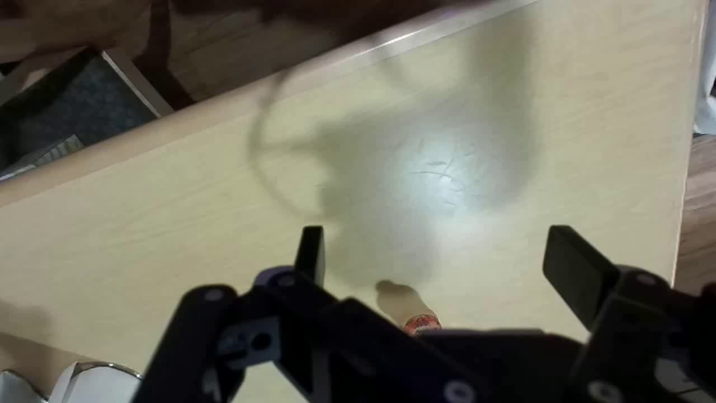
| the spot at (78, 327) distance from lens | 68.9 cm |
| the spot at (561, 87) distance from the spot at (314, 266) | 48.3 cm |
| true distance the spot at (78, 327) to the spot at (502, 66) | 76.7 cm |
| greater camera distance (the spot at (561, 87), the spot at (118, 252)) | The spot at (118, 252) |
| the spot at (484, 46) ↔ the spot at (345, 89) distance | 16.5 cm |
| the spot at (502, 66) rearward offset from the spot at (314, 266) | 35.5 cm |
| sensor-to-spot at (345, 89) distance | 48.8 cm |
